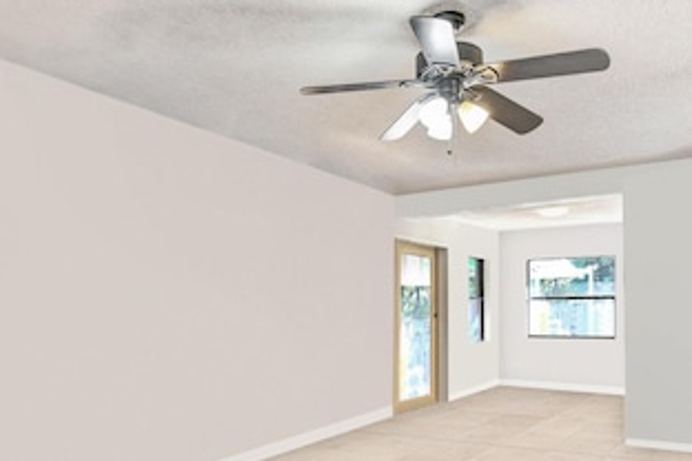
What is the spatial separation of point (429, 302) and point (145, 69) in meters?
5.60

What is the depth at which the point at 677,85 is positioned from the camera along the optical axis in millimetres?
4141

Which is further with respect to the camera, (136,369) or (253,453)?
(253,453)

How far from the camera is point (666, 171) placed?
617 centimetres

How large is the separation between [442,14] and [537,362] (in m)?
8.16

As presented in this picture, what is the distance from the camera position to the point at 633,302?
6238 millimetres

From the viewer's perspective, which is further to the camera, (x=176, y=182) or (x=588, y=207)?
(x=588, y=207)

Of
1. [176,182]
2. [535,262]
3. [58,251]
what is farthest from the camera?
[535,262]

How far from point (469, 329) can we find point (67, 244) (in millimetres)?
6556

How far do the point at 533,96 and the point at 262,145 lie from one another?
2.15 m

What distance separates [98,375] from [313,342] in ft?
8.17

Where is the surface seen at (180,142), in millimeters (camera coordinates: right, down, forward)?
(-1110, -572, 4895)

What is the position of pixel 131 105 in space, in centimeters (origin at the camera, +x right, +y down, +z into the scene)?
(-131, -75, 449)

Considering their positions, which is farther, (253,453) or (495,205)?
(495,205)

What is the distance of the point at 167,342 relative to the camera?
15.3 ft

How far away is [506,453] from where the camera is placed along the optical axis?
5.85m

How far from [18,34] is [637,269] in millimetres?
5072

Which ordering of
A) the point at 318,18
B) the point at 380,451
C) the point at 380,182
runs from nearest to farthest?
the point at 318,18, the point at 380,451, the point at 380,182

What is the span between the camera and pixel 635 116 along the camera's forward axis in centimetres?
475

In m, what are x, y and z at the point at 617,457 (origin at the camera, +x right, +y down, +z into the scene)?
(2.17, 1.83, 5.68)

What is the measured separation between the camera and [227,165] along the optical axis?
17.5 feet

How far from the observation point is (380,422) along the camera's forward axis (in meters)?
7.30

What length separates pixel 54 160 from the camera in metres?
3.95
